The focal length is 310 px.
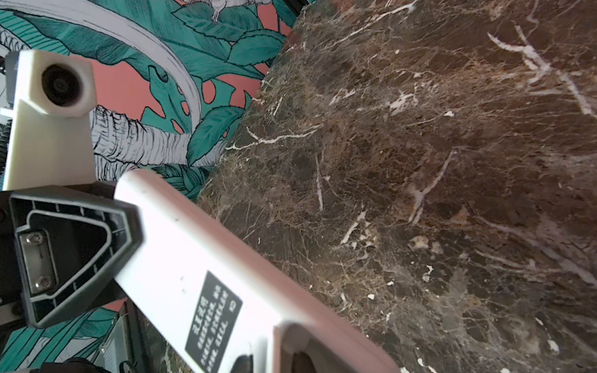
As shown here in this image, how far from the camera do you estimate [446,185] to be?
27.8 cm

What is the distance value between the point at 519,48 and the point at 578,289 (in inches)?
7.77

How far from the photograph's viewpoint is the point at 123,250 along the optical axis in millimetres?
121

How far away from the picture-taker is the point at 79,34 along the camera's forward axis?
1.746ft

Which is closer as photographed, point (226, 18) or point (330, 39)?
point (330, 39)

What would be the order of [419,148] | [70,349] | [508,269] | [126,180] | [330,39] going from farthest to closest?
[70,349], [330,39], [419,148], [508,269], [126,180]

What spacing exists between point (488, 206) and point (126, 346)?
0.616 metres

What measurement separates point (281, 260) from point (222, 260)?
28.1cm

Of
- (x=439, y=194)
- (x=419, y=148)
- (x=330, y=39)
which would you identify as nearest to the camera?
(x=439, y=194)

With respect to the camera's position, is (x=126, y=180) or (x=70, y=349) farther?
(x=70, y=349)

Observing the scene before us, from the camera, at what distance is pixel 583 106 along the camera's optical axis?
237 mm

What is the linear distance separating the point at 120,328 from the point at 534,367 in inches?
26.82

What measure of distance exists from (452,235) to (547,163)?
0.077 metres

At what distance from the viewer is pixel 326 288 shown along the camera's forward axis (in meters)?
0.311

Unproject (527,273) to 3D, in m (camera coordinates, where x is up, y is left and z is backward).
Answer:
(-0.052, -0.145, -0.211)

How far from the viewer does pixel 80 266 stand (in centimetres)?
15.1

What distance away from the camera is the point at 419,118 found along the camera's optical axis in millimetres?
332

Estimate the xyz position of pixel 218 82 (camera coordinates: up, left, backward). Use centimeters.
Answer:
(22.1, 18.5, -69.7)

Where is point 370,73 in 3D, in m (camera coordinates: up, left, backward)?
(0.140, -0.094, -0.426)

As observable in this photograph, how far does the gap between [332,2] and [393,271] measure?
1.732 ft

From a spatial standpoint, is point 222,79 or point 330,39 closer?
point 330,39

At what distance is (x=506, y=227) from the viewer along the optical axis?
232 mm

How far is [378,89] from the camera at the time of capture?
1.309 ft
